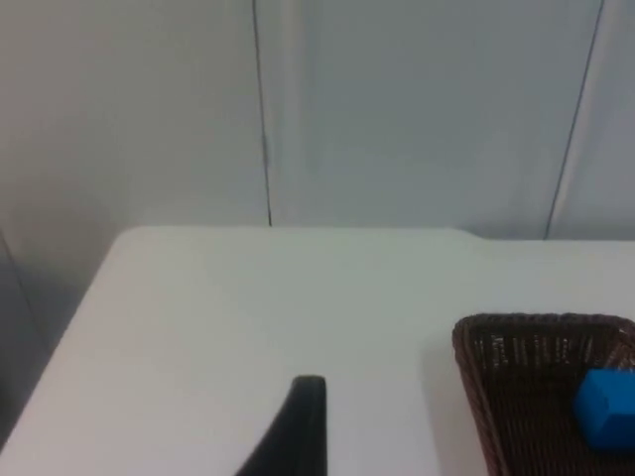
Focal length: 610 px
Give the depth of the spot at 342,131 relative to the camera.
That's 30.7 inches.
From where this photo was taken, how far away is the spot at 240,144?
Looks like 31.1 inches.
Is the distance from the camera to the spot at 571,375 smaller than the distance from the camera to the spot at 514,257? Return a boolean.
True
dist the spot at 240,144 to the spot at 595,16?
They're about 17.6 inches apart.
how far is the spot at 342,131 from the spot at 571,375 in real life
Best guess: 15.5 inches.
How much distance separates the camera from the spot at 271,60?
Close to 28.5 inches.
